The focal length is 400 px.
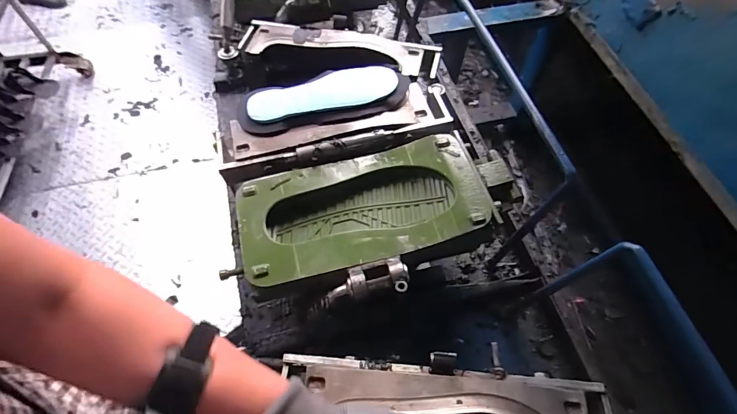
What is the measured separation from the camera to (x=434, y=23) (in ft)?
3.97

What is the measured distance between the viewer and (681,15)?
0.89m

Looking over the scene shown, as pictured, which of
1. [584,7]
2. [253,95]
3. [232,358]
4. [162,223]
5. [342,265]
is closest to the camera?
[232,358]

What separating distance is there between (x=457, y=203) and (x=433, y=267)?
174 millimetres

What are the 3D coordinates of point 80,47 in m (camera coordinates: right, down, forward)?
(-1.419, -0.788, 1.973)

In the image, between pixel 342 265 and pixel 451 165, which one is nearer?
pixel 342 265

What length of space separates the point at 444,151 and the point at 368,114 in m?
0.14

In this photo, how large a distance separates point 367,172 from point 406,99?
15.7cm

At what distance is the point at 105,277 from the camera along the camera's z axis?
1.043 ft

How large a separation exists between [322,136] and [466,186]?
231 mm

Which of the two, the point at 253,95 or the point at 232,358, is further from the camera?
the point at 253,95

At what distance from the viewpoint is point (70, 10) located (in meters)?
2.12

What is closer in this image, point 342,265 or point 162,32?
point 342,265

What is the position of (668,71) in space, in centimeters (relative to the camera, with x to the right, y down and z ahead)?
(70.2, -31.9, 93.9)

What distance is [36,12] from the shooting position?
2011mm

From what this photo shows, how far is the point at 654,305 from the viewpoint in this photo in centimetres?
124.2

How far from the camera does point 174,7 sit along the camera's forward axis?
208.9 cm

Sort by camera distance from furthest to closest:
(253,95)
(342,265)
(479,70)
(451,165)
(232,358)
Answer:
(479,70)
(253,95)
(451,165)
(342,265)
(232,358)

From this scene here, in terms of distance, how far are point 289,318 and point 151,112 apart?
1.49 metres

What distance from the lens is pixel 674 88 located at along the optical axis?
93.2 cm

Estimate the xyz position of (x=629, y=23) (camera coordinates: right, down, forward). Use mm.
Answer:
(661, -464, 1013)

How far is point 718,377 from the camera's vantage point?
400mm

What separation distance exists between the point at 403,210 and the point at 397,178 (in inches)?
2.05
